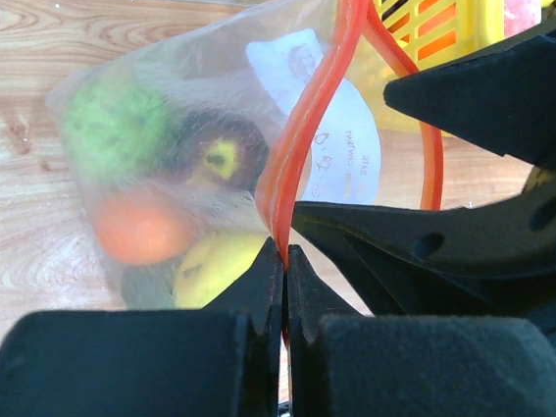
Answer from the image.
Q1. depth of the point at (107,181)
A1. I'd estimate 0.335 m.

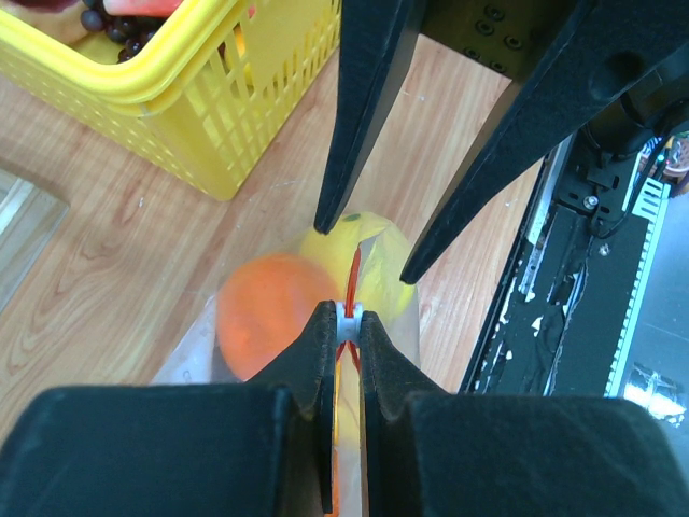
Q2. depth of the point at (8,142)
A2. I'd estimate 0.413 m.

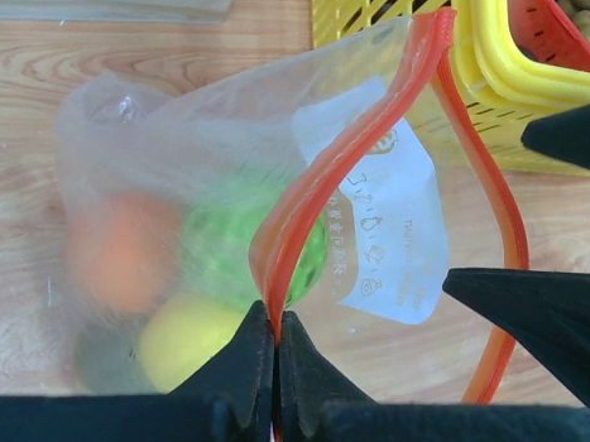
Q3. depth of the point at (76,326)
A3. I'd estimate 0.343 m.

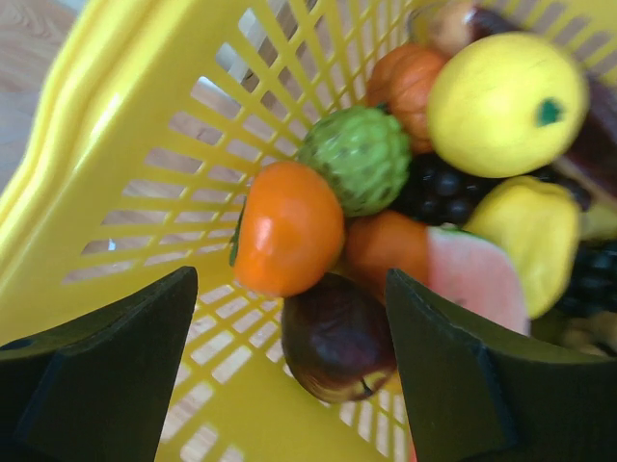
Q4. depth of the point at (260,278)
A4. I'd estimate 0.207 m.

